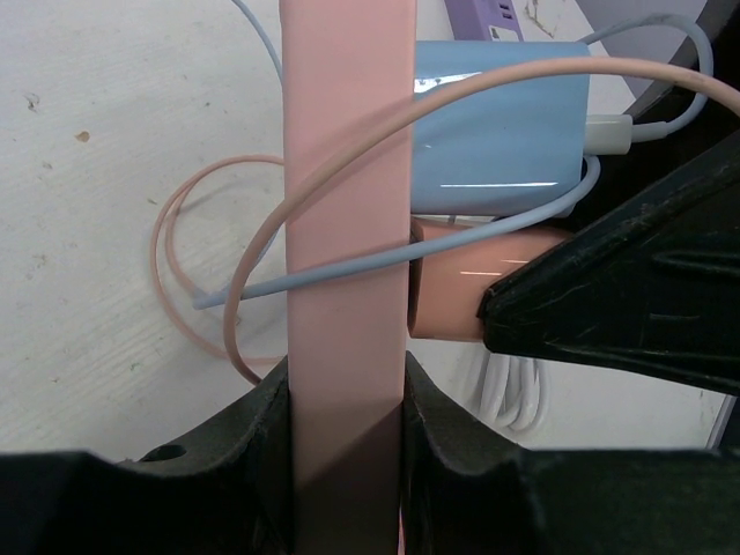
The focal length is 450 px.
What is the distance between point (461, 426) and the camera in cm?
8.6

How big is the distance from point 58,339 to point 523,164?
22.1 cm

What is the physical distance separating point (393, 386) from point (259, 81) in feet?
0.853

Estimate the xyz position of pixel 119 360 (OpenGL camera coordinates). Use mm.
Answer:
(-128, -39, -222)

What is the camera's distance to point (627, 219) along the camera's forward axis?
0.277ft

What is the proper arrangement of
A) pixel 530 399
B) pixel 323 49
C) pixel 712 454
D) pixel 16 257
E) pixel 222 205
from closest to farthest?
pixel 712 454
pixel 323 49
pixel 16 257
pixel 222 205
pixel 530 399

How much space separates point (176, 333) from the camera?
0.777 ft

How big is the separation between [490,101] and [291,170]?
49mm

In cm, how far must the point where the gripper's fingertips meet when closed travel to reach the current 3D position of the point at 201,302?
11.2

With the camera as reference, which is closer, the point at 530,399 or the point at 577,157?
the point at 577,157

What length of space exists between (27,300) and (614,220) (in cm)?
24.5

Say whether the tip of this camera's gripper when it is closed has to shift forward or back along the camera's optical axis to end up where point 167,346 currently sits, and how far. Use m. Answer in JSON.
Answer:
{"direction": "forward", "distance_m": 0.085}

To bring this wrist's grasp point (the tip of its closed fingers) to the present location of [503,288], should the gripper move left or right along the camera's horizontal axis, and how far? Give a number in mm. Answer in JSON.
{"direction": "right", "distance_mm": 35}

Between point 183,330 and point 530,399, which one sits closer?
point 183,330

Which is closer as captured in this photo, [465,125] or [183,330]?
[465,125]

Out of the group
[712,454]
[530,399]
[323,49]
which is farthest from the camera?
[530,399]

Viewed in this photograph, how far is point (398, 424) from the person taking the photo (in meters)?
0.104

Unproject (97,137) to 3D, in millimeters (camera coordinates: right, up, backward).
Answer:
(-151, 78, -241)

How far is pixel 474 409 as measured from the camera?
12.41 inches

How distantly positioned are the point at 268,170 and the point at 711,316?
0.819 feet

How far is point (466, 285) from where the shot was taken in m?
0.099

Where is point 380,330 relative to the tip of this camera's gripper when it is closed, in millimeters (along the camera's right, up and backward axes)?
(9, 14, 49)

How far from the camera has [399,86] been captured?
0.291ft

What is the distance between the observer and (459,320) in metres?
0.102

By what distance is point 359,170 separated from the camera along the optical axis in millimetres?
92

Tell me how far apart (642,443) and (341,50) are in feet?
1.403

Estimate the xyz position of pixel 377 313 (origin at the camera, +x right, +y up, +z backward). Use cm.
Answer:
(0.0, -0.7, -9.8)
